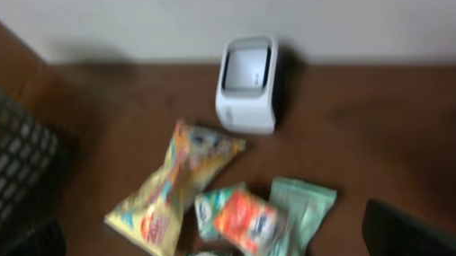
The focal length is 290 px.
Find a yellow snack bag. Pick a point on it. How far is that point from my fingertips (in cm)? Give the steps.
Where the fingertips would meet: pixel (204, 233), depth ≈ 9.5 cm
Yellow snack bag: pixel (147, 217), depth ≈ 36.8 cm
Forward = object depth - fingertip depth = 36.8 - 9.5 = 27.3 cm
Right of the fingertips ≈ -7.3 cm
Down from the fingertips ≈ 8.1 cm
Distance = √(forward² + right² + down²) = √(27.3² + (-7.3)² + 8.1²) = 29.4 cm
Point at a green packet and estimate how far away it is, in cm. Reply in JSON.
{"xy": [304, 199], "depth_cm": 33.3}
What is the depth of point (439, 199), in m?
0.31
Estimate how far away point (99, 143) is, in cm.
60.1
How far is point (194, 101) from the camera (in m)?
0.55
